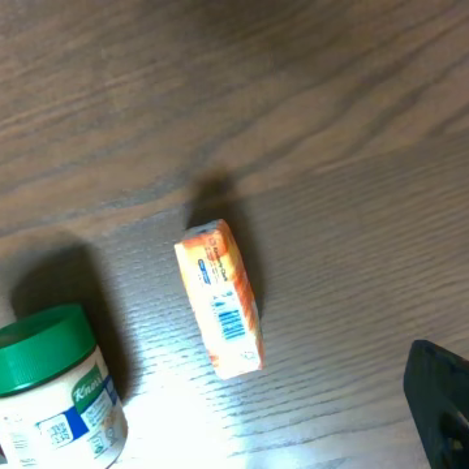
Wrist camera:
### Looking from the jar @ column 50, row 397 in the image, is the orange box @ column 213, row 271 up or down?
up

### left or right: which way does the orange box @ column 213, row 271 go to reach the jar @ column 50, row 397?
left

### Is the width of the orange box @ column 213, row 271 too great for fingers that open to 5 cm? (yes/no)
no

